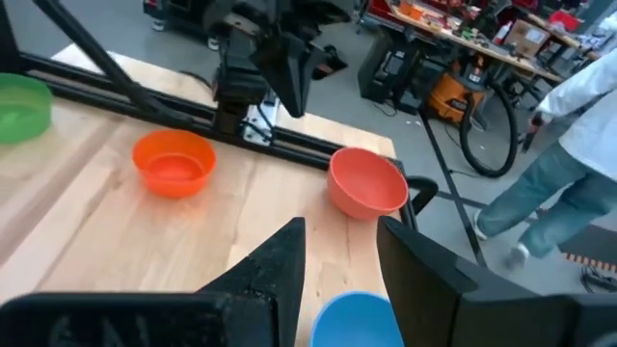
depth of the spot at pixel (164,120) = 21.4 in
how much farther the spot at pixel (599,88) is than the spot at pixel (53,185) = 27.5 in
depth to the spot at pixel (385,86) = 102.1 in
the spot at pixel (45,153) distance to camera = 17.4 in
the spot at pixel (281,280)/the spot at pixel (48,254) closer to camera = The spot at pixel (281,280)
measured distance the spot at pixel (385,86) to the spot at pixel (164,120) = 91.4 in
measured distance the spot at pixel (48,254) to the spot at pixel (599,88) = 62.8 in
